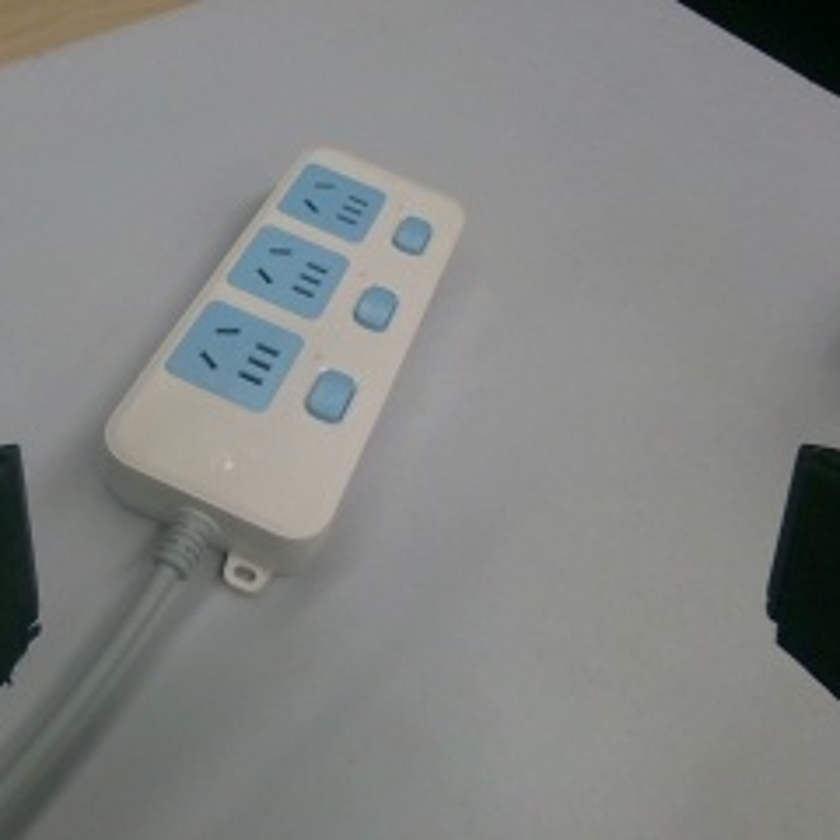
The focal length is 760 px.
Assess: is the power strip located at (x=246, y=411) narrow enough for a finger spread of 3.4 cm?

No

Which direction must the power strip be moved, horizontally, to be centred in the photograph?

Right

